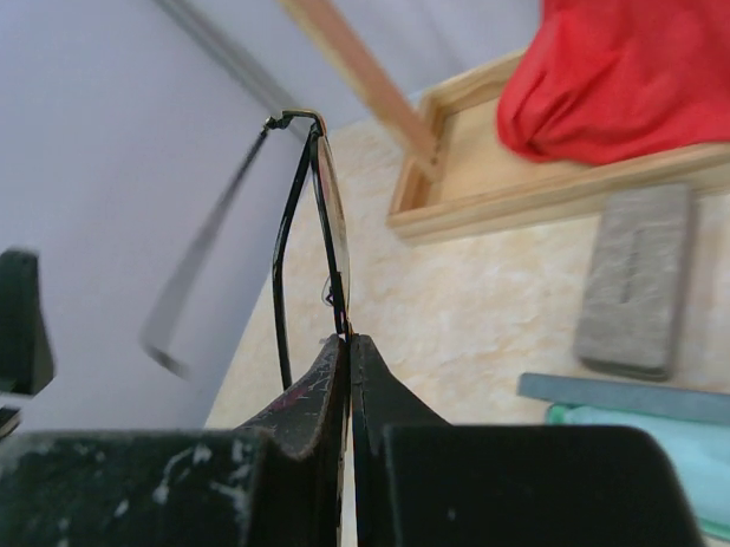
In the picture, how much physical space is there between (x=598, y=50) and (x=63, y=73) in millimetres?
652

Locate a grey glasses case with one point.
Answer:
(637,282)

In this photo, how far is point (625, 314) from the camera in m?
0.351

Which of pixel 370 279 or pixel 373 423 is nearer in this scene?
pixel 373 423

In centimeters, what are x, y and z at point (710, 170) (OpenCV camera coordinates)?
(27.6, -8.2, 36.7)

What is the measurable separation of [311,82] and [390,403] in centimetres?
81.1

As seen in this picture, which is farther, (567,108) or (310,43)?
(310,43)

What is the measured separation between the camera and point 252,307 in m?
0.807

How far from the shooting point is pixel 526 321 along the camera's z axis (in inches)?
17.31

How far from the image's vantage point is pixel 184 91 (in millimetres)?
740

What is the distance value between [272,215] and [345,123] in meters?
0.222

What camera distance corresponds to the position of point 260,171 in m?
0.836

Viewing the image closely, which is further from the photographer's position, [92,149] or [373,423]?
[92,149]

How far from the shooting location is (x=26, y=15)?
0.592 metres

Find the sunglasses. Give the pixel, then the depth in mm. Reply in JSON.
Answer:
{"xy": [330, 229], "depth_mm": 125}

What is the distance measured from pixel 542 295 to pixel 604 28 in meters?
0.247

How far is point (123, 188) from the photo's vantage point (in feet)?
2.178

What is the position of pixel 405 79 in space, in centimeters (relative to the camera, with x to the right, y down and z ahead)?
(6.6, -31.1, 74.6)

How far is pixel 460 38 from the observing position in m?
0.652
